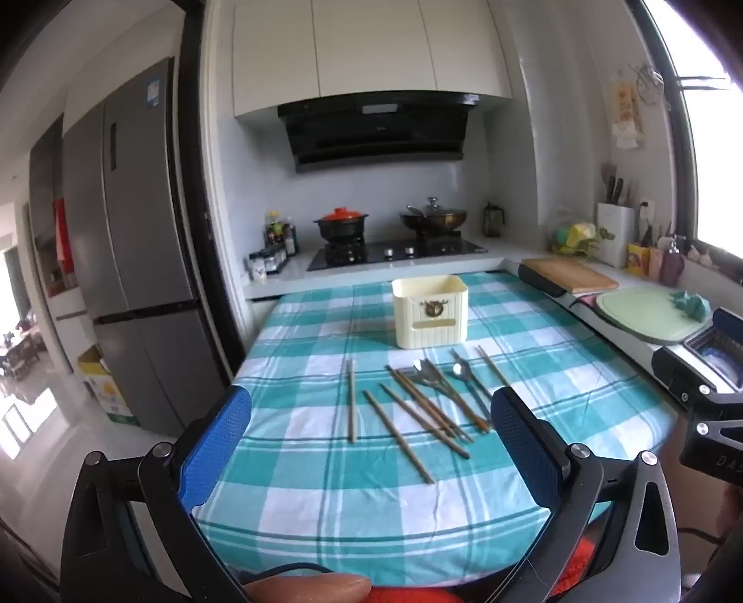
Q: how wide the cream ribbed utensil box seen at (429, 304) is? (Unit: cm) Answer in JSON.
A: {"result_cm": 16.0}
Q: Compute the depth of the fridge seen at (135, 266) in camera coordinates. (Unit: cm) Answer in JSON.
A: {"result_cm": 90.9}
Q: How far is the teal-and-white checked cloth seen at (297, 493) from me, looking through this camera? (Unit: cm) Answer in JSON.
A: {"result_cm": 31.8}
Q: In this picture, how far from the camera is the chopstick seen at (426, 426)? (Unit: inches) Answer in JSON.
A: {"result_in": 16.5}
